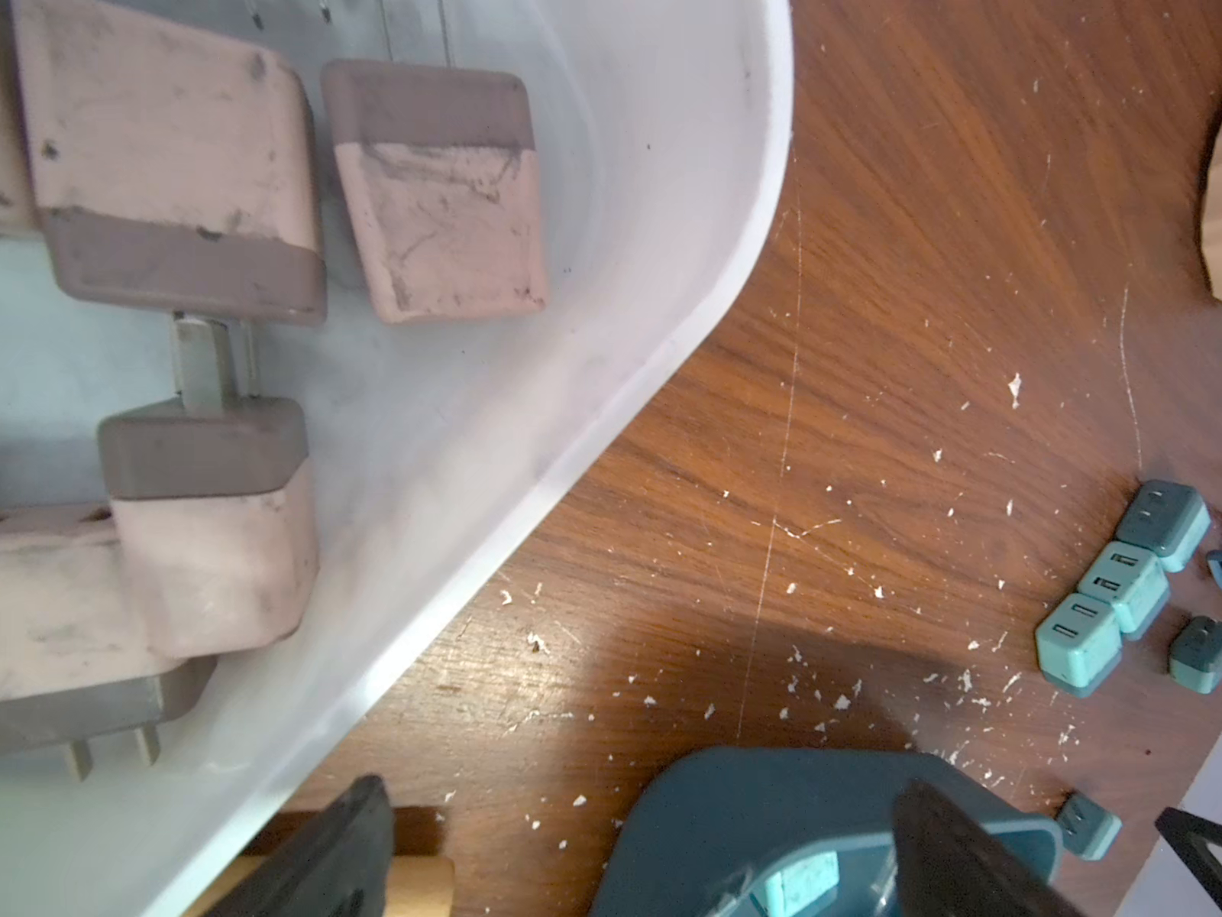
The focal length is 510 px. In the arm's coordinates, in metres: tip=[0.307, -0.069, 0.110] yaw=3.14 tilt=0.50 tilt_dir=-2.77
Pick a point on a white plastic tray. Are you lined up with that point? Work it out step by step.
White plastic tray: at (460, 418)
Going straight down, the gripper lands at: (515, 572)
Error right in the picture ≈ -0.013 m
Error up in the picture ≈ 0.051 m
Picture right, in the arm's axes = (cos(yaw), sin(yaw)) = (cos(3.14), sin(3.14)) = (-1.000, 0.002)
Picture up, in the arm's axes = (-sin(yaw), cos(yaw)) = (-0.002, -1.000)
Move = error right * picture right + error up * picture up = -0.013 * (-1.000, 0.002) + 0.051 * (-0.002, -1.000) = (0.013, -0.051) m
Target = tip + move = (0.307, -0.069) + (0.013, -0.051) = (0.320, -0.120) m
Length of the move = sqrt(0.013^2 + (-0.051)^2) = 0.053 m
Lined up (within 0.02 m)? 0.053 >= 0.02, so no
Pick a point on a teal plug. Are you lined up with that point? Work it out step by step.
Teal plug: at (1126, 581)
Going straight down, the gripper lands at: (515, 572)
Error right in the picture ≈ 0.356 m
Error up in the picture ≈ -0.066 m
Picture right, in the arm's axes = (cos(yaw), sin(yaw)) = (cos(3.14), sin(3.14)) = (-1.000, 0.002)
Picture up, in the arm's axes = (-sin(yaw), cos(yaw)) = (-0.002, -1.000)
Move = error right * picture right + error up * picture up = 0.356 * (-1.000, 0.002) + (-0.066) * (-0.002, -1.000) = (-0.356, 0.067) m
Target = tip + move = (0.307, -0.069) + (-0.356, 0.067) = (-0.049, -0.002) m
Length of the move = sqrt((-0.356)^2 + 0.067^2) = 0.362 m
Lined up (within 0.02 m)? 0.362 >= 0.02, so no
